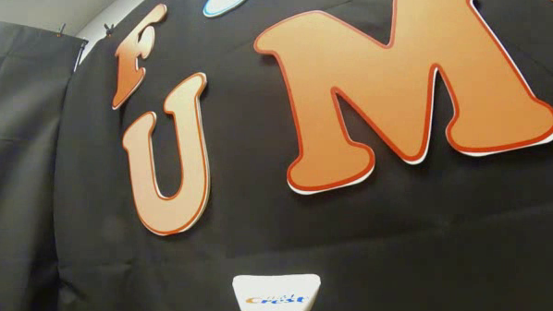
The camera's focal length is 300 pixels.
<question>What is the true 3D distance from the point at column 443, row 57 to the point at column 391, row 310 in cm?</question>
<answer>36.3</answer>
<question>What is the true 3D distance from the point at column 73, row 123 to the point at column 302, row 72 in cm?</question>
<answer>74.4</answer>
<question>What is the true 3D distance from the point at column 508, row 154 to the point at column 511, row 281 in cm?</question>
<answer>16.4</answer>
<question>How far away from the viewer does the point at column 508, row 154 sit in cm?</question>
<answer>25.9</answer>
